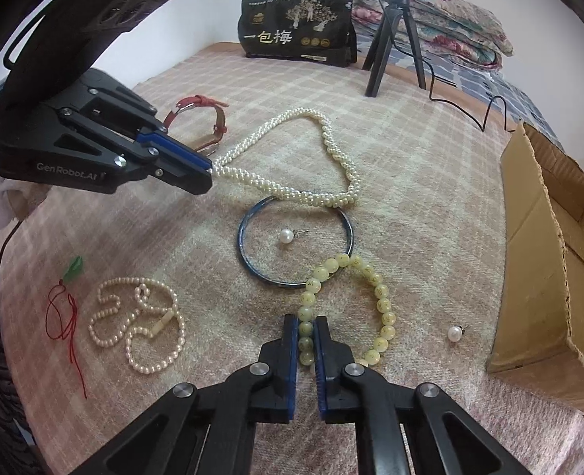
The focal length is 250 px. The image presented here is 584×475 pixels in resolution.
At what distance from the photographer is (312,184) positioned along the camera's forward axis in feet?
0.571

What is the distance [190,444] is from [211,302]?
0.087 m

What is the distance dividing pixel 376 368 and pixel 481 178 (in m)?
0.207

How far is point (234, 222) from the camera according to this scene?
158 millimetres

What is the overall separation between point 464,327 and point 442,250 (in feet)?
0.173

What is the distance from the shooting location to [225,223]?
158mm

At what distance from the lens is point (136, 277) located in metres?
0.139

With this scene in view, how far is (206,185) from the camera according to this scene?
15.5 cm

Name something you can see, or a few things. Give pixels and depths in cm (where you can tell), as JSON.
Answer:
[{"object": "black bag", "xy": [299, 32]}, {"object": "yellow-green bead bracelet", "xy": [382, 303]}, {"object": "pearl earring", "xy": [286, 235], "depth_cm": 14.5}, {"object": "tripod", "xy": [380, 55], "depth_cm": 25.3}, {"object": "blue bangle", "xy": [255, 271]}, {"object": "open cardboard box", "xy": [546, 259]}]

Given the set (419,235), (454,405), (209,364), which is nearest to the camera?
(454,405)

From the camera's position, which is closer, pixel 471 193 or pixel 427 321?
pixel 427 321

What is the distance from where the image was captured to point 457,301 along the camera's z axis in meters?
0.119

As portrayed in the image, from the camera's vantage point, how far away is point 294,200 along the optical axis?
165mm

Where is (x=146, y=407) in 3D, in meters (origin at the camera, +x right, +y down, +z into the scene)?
(-0.082, 0.091, 0.093)

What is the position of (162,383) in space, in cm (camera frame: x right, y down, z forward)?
(-7.1, 7.7, 10.2)

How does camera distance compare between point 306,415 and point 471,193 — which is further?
point 471,193

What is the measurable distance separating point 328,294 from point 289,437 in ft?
0.256

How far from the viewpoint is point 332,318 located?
0.396ft
